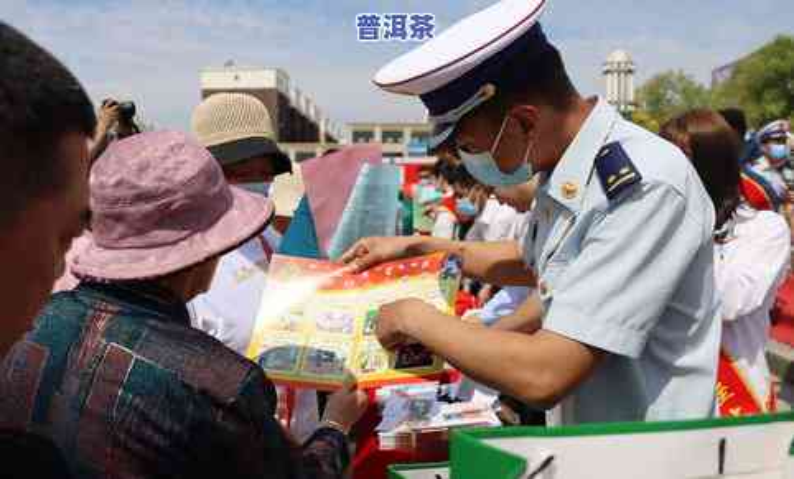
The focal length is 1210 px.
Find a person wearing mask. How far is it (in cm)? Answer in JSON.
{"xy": [249, 173], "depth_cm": 314.4}
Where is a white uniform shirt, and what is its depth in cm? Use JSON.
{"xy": [630, 274], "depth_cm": 196.7}
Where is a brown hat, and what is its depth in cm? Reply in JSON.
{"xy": [238, 130], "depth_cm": 316.0}
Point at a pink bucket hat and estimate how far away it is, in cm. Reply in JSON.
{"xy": [163, 209], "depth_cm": 206.3}
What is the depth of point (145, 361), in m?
1.920
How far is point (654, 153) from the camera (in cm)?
202.7
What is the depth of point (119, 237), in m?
2.065
